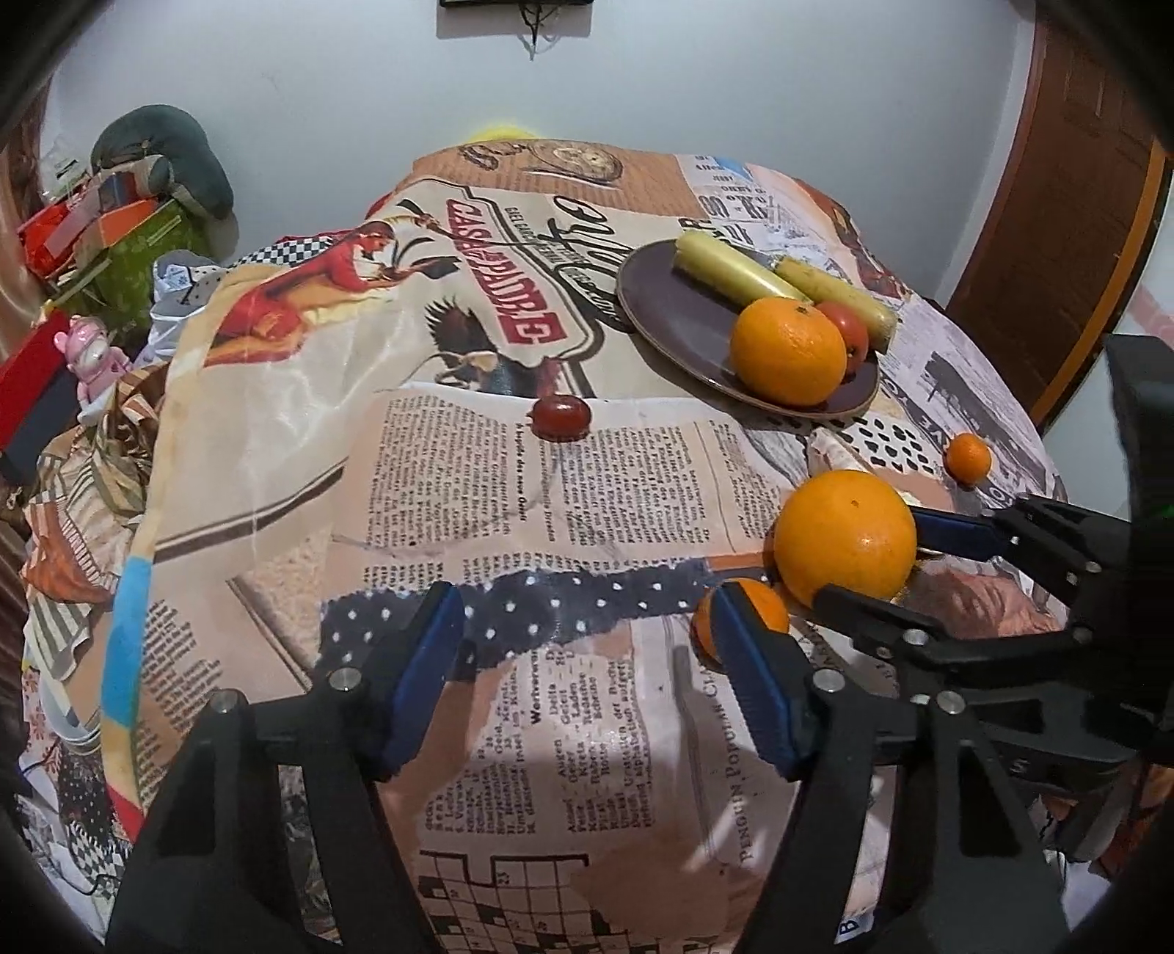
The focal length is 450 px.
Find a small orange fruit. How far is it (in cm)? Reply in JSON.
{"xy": [789, 352], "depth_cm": 20.6}
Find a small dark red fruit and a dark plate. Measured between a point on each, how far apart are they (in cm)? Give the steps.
Small dark red fruit: at (560, 419), depth ≈ 20.9 cm
Dark plate: at (682, 319), depth ≈ 28.0 cm
Offset in the image plane ≈ 10.6 cm
Depth offset = 28.0 - 20.9 = 7.1 cm
Straight-line distance = sqrt(offset in the image plane^2 + depth offset^2) = sqrt(10.6^2 + 7.1^2) = 12.8 cm
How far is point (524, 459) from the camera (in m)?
0.20
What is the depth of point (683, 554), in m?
0.18
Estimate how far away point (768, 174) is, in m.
0.53
